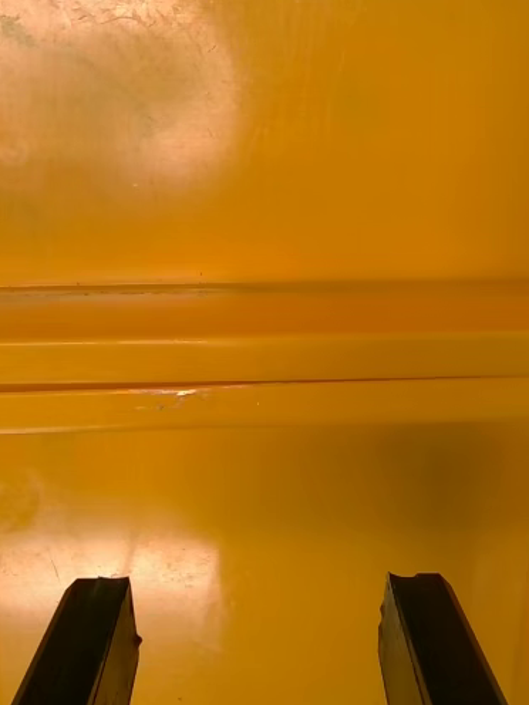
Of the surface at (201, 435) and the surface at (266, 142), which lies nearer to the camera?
The surface at (266, 142).
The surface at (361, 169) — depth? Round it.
About 0.22 m.
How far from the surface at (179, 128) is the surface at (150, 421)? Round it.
About 0.12 m.
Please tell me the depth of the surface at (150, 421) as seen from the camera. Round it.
About 0.18 m.
